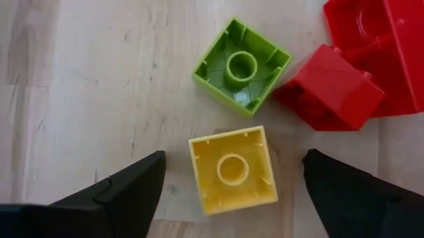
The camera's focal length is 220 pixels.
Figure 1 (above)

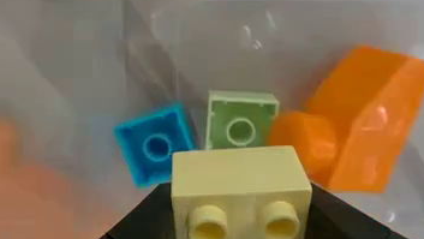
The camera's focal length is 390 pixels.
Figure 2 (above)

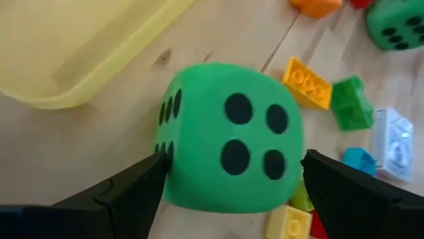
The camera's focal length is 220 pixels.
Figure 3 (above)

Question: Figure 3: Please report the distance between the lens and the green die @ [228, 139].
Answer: 10.4 centimeters.

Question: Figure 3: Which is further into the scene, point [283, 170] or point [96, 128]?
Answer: Point [96, 128].

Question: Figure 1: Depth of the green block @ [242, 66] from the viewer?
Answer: 9.7 centimeters.

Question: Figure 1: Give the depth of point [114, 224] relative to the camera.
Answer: 6.4 centimeters.

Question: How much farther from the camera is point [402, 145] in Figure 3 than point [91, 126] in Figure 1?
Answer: 19.2 centimeters.

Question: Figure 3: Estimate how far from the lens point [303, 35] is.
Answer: 26.3 centimeters.

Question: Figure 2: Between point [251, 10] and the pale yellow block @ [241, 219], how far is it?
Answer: 12.7 centimeters.

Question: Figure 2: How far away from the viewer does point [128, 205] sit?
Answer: 21.4 centimeters.

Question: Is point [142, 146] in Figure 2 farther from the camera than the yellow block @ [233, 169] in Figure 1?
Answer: Yes.

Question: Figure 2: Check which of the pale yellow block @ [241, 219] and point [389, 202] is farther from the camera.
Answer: Point [389, 202].

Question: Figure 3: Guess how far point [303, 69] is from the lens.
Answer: 22.4 centimeters.

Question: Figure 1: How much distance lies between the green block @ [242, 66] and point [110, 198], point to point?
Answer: 7.2 centimeters.

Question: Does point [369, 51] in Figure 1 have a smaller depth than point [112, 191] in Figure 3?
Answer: No.

